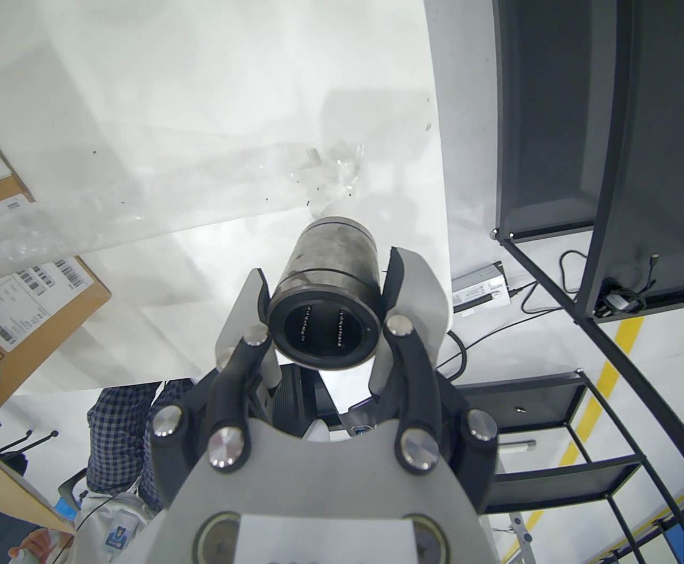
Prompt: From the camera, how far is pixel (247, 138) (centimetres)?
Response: 17.5 centimetres

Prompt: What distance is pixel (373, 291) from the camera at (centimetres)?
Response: 10.4 centimetres

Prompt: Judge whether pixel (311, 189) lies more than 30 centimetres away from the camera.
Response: no

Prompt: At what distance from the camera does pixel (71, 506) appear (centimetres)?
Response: 76.4 centimetres

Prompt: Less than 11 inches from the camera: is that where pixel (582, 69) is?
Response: no

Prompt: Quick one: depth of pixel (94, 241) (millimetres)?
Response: 234 millimetres

